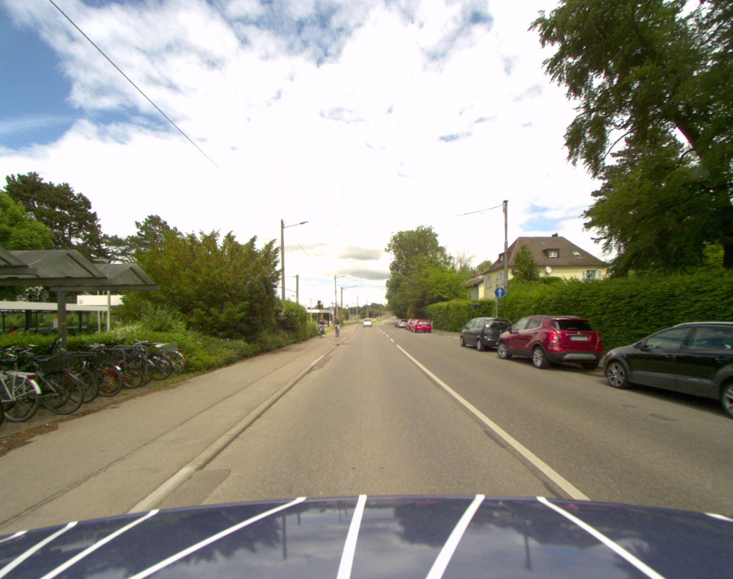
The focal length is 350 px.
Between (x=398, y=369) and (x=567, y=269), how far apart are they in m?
37.6

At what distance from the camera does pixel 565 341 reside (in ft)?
32.7

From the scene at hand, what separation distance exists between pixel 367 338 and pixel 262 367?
16.5m

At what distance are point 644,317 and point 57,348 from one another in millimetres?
16250

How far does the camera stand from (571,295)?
15.0 meters

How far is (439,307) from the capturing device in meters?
43.4

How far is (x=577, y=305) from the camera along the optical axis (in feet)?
47.8

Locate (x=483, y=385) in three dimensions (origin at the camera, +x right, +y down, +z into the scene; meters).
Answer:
(2.86, 2.38, 8.35)

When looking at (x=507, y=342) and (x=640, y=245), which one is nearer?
(x=507, y=342)

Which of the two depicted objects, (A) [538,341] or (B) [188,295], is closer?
(A) [538,341]

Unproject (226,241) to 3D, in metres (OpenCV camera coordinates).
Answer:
(-6.97, -2.33, 17.45)

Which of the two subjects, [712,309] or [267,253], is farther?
[267,253]

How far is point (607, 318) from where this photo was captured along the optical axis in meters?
12.9

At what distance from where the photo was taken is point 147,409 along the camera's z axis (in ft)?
21.0

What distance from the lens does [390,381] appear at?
909cm

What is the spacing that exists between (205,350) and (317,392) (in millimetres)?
6030

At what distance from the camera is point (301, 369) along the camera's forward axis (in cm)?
1132

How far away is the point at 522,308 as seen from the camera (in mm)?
19351

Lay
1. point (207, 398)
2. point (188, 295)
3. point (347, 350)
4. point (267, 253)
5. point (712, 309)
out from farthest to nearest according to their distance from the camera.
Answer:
1. point (347, 350)
2. point (267, 253)
3. point (188, 295)
4. point (712, 309)
5. point (207, 398)

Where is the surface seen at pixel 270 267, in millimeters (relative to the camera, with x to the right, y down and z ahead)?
(-4447, -961, 16102)

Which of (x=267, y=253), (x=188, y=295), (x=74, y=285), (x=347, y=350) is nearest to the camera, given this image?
(x=74, y=285)

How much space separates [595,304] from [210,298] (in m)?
14.7

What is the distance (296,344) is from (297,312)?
6.89 ft
